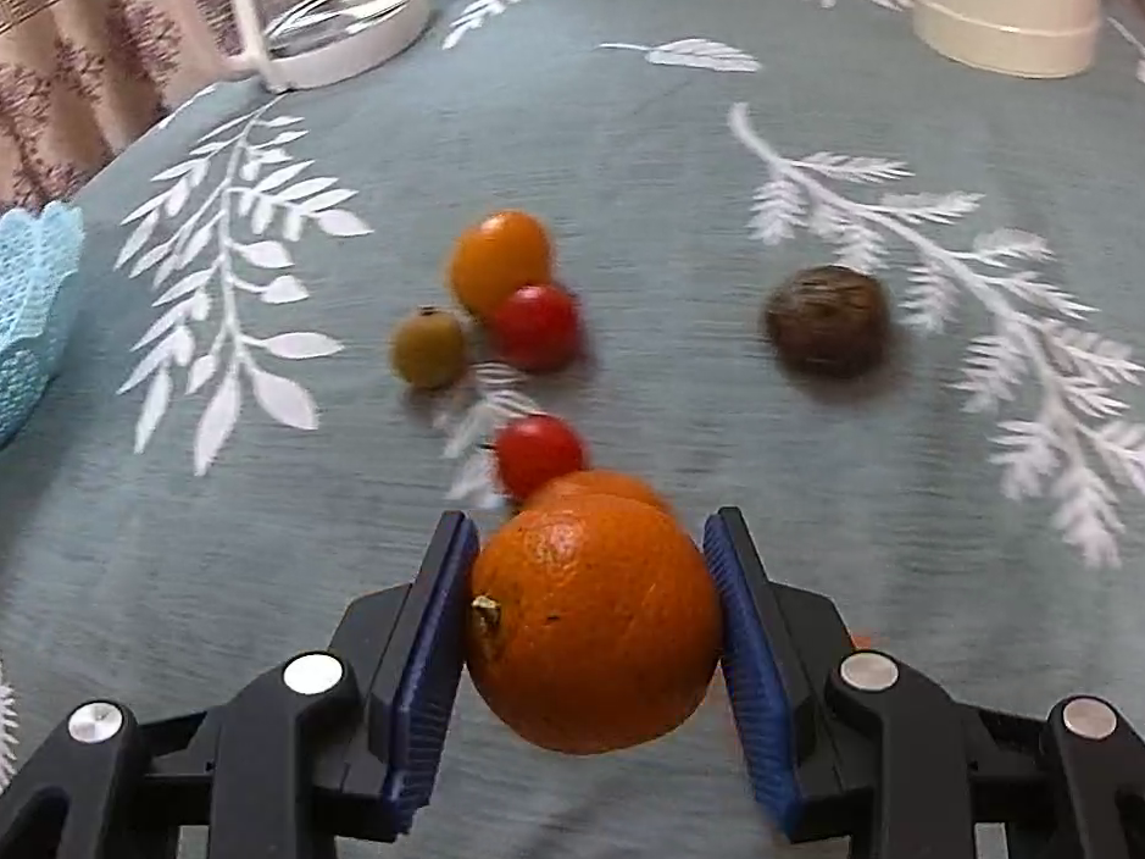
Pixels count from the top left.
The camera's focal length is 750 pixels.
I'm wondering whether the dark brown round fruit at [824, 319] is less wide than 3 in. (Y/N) Y.
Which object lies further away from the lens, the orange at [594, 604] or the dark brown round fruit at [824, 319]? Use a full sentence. Of the two, the orange at [594, 604] and the dark brown round fruit at [824, 319], the farther is the dark brown round fruit.
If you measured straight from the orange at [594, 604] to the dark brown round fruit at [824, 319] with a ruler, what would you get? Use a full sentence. Taking depth into account, the orange at [594, 604] and the dark brown round fruit at [824, 319] are 6 in apart.
